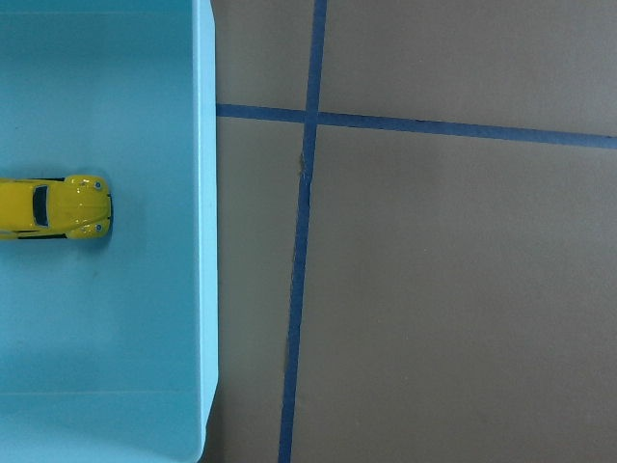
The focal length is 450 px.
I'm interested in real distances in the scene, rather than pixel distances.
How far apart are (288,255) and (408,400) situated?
0.508 ft

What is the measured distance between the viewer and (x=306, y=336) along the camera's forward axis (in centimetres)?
36.4

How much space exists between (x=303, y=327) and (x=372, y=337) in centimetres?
5.8

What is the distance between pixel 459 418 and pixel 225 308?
0.699 ft

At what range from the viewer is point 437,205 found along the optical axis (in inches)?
14.46

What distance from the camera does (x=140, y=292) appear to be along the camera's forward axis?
1.171 feet

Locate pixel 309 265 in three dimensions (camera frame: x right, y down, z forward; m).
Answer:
(0.000, 0.029, 0.364)

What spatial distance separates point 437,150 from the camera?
0.367 meters

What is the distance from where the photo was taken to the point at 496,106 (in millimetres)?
368

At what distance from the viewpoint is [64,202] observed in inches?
12.87

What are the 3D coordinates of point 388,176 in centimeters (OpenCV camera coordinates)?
(6.5, -4.4, 36.6)

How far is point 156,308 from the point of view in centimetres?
35.7

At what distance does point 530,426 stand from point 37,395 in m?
0.401

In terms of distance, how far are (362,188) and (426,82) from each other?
0.102 meters

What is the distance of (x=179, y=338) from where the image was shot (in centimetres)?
35.8

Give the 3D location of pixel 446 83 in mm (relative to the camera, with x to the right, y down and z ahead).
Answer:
(113, -121, 367)

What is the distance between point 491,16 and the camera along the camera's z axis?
0.368 m

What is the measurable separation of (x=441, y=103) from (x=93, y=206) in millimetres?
287
